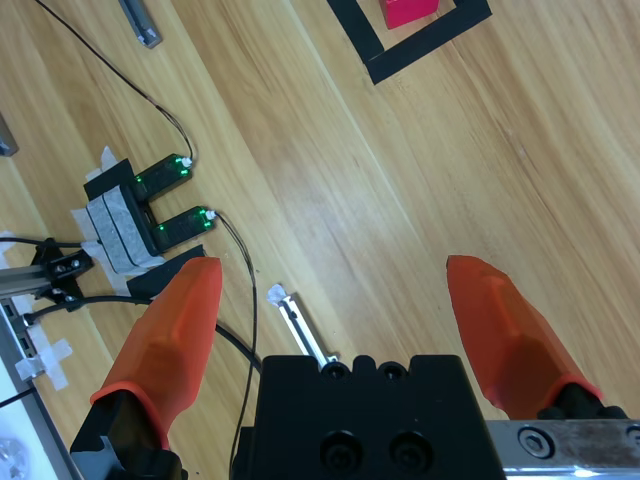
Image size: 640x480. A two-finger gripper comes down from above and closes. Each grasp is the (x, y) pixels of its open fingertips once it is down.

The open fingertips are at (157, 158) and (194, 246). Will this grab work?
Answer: Yes

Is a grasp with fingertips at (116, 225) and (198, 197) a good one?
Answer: No

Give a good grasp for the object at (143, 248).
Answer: [[134, 169], [178, 254]]

